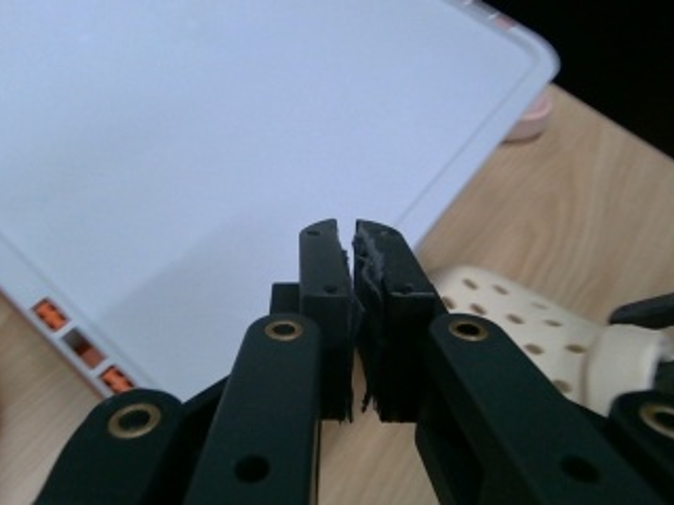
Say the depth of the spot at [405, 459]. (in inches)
11.2 inches
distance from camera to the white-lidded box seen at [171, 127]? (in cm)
15.6 centimeters
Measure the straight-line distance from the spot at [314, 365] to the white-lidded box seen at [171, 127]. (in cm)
12.2 centimeters
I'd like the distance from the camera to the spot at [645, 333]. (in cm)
25.5 centimeters
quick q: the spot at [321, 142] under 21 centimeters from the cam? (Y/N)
Y
